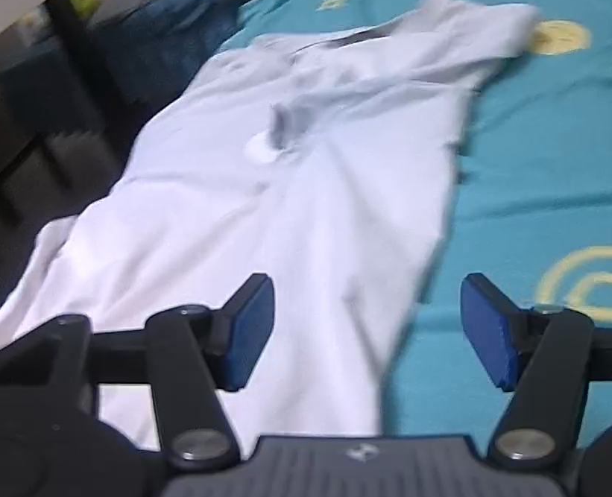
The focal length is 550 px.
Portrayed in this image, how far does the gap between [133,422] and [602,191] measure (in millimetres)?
318

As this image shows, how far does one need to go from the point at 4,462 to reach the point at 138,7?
4.050 feet

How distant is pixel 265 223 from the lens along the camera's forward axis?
1.302ft

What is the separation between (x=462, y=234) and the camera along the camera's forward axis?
33.9 centimetres

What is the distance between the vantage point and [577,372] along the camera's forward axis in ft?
0.236

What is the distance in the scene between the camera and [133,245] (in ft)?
1.478

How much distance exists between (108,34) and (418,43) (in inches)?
36.21

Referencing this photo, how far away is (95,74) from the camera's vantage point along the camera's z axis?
96.7 centimetres

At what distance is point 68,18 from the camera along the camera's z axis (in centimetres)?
88.5

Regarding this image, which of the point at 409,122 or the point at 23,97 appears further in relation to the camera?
the point at 23,97

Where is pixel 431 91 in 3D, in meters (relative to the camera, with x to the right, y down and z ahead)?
(0.098, -0.123, 0.417)

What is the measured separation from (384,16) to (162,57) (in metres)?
0.720

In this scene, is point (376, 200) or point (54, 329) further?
point (376, 200)

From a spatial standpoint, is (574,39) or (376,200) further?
(574,39)

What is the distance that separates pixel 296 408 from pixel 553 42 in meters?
0.408

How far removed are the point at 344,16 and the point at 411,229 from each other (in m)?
0.444

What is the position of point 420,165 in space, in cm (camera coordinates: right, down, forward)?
(7.8, -5.7, 37.2)

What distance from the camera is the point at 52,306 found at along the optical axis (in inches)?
17.01

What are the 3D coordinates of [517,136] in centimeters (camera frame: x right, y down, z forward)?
(15.6, -8.0, 38.3)

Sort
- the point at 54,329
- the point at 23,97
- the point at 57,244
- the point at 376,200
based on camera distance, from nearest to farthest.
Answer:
the point at 54,329
the point at 376,200
the point at 57,244
the point at 23,97

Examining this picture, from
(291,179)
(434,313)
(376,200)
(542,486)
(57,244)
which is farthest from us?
(57,244)

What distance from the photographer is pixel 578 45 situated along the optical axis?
0.446 metres

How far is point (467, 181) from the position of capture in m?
0.367
